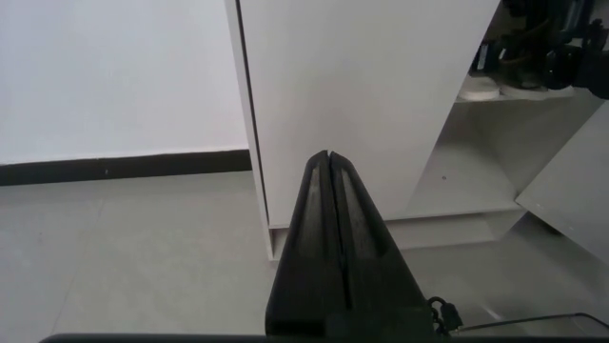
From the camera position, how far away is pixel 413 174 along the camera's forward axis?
433 millimetres

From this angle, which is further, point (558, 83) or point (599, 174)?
point (599, 174)

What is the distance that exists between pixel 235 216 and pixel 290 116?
1.240 ft

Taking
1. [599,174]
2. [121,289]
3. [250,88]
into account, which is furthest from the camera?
[121,289]

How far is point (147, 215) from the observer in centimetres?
65.4

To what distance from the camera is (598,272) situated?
604 mm

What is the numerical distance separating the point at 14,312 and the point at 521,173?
916 millimetres

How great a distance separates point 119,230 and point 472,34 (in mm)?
687

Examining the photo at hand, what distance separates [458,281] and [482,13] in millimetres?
486

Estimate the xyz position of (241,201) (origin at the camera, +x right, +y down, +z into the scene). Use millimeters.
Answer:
(-135, 57, 679)

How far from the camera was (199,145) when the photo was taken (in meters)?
0.67

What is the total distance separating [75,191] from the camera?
2.262ft

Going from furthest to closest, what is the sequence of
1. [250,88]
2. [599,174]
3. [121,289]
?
1. [121,289]
2. [599,174]
3. [250,88]

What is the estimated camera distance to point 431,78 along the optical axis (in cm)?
32.1

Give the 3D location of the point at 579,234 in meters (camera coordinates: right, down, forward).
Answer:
(0.428, 0.092, 0.468)

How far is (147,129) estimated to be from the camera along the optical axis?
0.63 meters

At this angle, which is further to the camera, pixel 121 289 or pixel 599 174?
pixel 121 289

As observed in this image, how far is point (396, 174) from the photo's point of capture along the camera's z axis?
0.43 m

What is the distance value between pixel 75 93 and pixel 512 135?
796 millimetres

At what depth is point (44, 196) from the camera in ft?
2.23

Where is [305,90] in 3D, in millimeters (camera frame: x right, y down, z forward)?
(3, -87, 314)

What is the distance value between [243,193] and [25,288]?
432mm

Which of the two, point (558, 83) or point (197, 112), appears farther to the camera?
point (197, 112)
